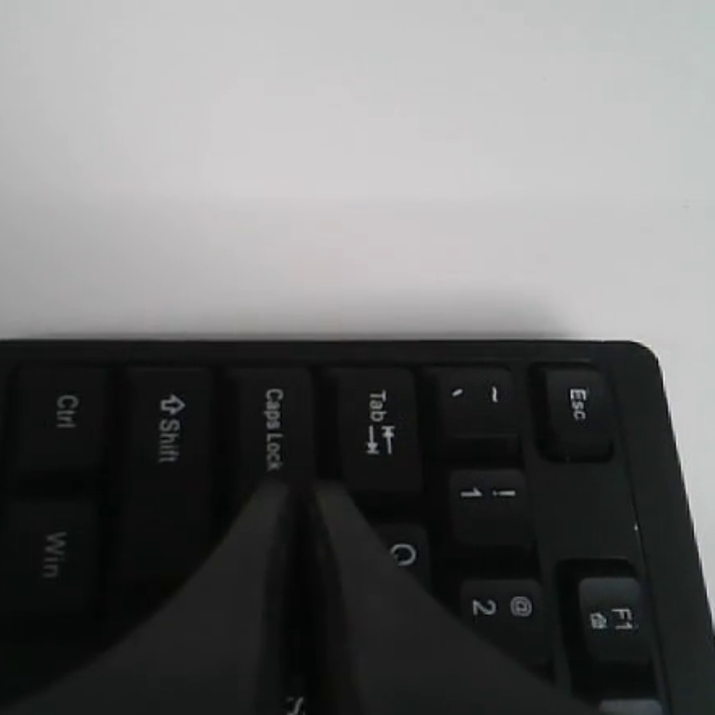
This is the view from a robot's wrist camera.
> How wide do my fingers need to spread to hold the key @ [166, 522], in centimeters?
1.5
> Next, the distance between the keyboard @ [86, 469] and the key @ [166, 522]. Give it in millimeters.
17
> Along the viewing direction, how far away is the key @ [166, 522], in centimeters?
13.6
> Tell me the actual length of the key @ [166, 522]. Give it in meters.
0.037
